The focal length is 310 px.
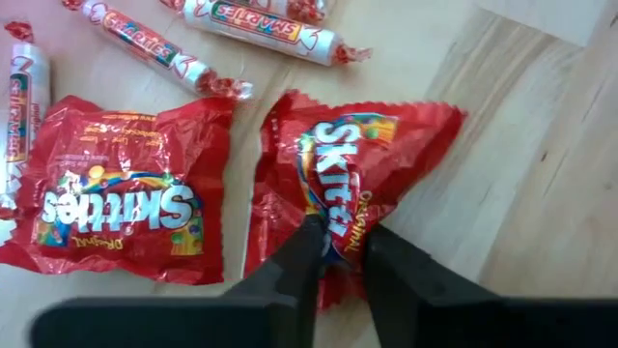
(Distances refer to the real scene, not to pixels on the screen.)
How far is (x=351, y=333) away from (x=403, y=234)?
4.0 centimetres

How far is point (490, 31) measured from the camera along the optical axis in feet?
0.39

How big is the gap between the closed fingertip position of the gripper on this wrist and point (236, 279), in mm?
43

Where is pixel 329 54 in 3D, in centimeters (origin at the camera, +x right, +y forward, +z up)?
(0.7, 11.5, 4.5)

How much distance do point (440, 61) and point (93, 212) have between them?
0.452 feet

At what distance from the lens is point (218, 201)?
116 mm

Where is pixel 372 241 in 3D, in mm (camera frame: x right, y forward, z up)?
(17, 86, -18)

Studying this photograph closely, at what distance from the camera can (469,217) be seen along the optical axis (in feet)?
0.37

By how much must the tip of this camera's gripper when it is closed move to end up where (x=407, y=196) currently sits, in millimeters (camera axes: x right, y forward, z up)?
(25, 5, 12)

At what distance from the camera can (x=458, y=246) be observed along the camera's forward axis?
0.11 m

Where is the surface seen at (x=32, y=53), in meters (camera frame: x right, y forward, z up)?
(-0.114, 0.127, 0.050)

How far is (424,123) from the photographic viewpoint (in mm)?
91

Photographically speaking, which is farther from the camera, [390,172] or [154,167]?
[154,167]

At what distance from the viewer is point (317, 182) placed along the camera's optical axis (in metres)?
0.10

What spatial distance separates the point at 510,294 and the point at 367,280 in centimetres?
5.6

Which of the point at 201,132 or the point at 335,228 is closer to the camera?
the point at 335,228

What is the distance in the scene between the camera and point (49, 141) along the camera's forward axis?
0.12 meters

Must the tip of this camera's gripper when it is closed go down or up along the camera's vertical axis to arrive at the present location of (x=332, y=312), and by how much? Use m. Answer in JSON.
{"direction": "down", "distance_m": 0.029}

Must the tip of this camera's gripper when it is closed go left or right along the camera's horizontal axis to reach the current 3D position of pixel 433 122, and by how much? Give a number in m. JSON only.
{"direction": "right", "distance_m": 0.025}

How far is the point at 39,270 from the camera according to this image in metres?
0.11

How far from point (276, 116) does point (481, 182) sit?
78 mm

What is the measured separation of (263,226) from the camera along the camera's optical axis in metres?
0.11

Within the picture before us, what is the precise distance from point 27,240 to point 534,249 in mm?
178
